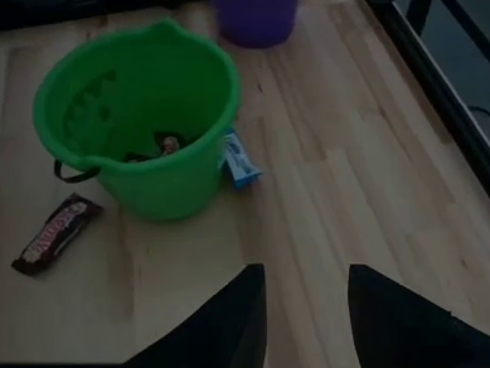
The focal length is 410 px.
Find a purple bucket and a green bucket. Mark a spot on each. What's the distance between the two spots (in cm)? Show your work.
Purple bucket: pixel (256, 6), depth ≈ 50.0 cm
Green bucket: pixel (146, 82), depth ≈ 41.0 cm
Difference in the image plane ≈ 16.2 cm
Depth difference = 50.0 - 41.0 = 9.0 cm
Straight-line distance = √(difference in the image plane² + depth difference²) = √(16.2² + 9.0²) = 18.5 cm
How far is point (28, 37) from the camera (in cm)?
57.7
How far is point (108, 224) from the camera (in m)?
0.424
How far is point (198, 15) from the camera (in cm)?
60.2
